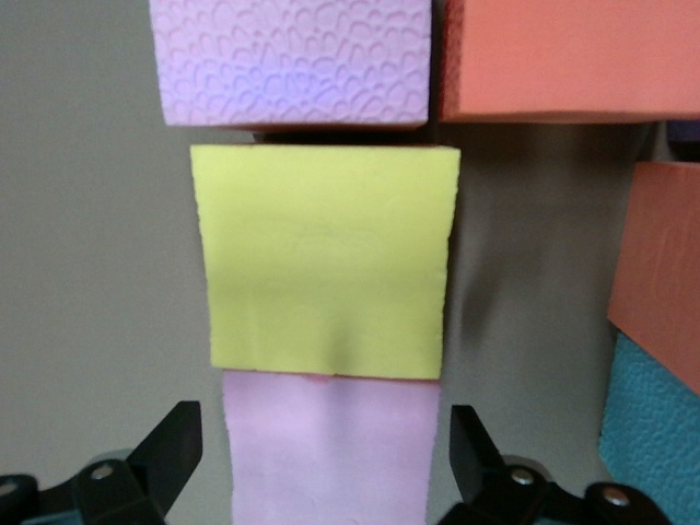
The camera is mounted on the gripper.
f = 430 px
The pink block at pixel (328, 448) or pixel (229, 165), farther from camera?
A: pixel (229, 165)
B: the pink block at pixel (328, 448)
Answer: B: the pink block at pixel (328, 448)
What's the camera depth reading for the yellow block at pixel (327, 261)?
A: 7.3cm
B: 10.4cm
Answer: B: 10.4cm
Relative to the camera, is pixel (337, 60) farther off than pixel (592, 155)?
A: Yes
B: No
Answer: B: No
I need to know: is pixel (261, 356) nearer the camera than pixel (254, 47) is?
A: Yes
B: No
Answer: B: No
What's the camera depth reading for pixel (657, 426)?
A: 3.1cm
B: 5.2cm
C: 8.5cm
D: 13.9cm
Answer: D: 13.9cm
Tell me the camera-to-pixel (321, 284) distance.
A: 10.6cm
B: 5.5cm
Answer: A: 10.6cm
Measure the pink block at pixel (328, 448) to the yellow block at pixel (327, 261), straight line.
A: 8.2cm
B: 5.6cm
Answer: B: 5.6cm
